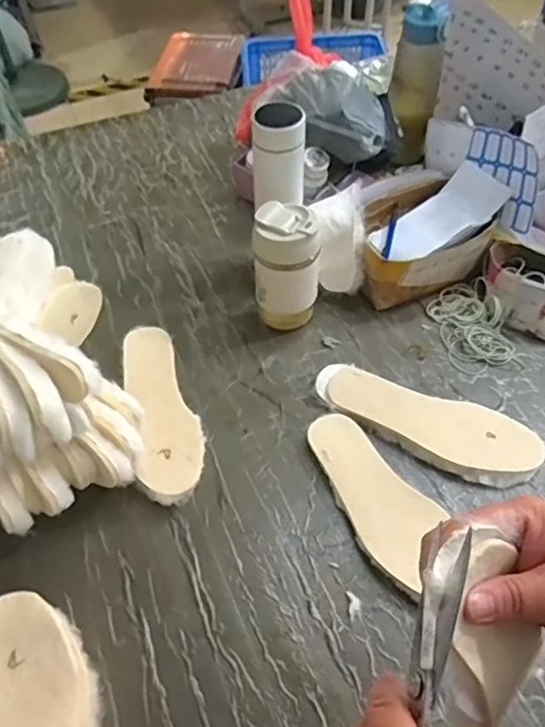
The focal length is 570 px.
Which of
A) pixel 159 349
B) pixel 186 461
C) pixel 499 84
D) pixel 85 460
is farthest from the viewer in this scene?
pixel 499 84

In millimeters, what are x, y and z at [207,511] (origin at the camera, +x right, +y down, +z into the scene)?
(-72, 164, 622)

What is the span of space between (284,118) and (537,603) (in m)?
0.60

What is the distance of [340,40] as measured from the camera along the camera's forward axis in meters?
1.76

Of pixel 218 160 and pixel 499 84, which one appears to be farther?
pixel 218 160

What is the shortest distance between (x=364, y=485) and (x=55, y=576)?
340 millimetres

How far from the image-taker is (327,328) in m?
0.80

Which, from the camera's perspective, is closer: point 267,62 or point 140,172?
point 140,172

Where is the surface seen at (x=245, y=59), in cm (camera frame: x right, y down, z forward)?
(-7.2, -81.0, 163.7)

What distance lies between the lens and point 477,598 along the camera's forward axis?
264 mm

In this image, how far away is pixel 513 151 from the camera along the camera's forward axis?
78.4cm

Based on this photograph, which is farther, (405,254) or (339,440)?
(405,254)

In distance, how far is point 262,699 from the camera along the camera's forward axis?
49.3cm

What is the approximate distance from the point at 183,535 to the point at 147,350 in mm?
252

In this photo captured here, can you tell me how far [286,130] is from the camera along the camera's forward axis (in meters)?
0.69

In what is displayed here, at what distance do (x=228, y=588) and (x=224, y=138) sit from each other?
829mm

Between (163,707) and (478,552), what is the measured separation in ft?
1.22

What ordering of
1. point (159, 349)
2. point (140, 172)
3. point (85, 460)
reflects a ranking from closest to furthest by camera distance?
1. point (85, 460)
2. point (159, 349)
3. point (140, 172)

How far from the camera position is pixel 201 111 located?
1.14 metres

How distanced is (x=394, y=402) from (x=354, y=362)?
0.10m

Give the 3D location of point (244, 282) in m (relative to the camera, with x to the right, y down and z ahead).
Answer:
(-0.042, -0.117, 0.864)

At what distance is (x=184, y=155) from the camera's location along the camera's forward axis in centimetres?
105.9

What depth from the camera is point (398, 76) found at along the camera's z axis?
92.7cm
